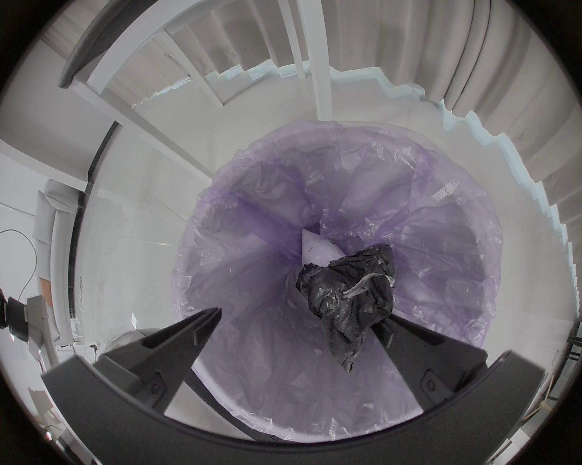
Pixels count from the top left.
- Checking: how far is the spot at pixel [218, 119] from the spot at pixel [324, 100]? Give it in centimetres. A rough figure will do.
= 46
- Now find how far the spot at pixel [219, 248] is from the spot at pixel [258, 156]. Give it in centimetres. A rough figure will do.
= 8
- How much depth separates the spot at pixel [219, 248] from the spot at pixel [218, 119]? Give it in centimetres. A rough figure will do.
= 36
